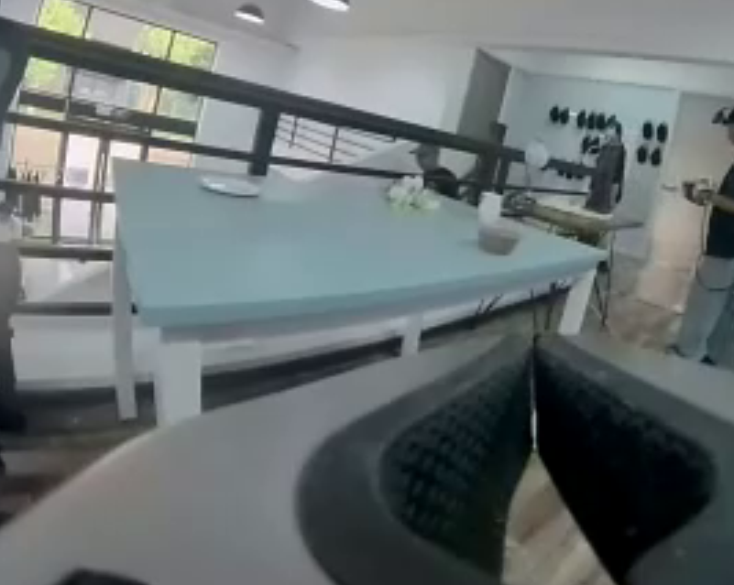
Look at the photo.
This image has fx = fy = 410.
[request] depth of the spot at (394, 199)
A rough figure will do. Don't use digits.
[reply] Four feet.
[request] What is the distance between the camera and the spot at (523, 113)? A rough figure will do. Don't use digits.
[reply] Eighteen feet.
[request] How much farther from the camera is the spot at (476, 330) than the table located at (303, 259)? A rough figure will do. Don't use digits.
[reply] Five feet.
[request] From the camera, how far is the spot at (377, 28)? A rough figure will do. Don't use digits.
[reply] Seventeen feet.
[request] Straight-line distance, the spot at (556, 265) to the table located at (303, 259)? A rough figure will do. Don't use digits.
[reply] Two feet.
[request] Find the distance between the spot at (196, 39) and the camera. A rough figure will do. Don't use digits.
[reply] Twenty feet.
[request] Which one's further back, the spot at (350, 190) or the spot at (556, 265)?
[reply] The spot at (350, 190).
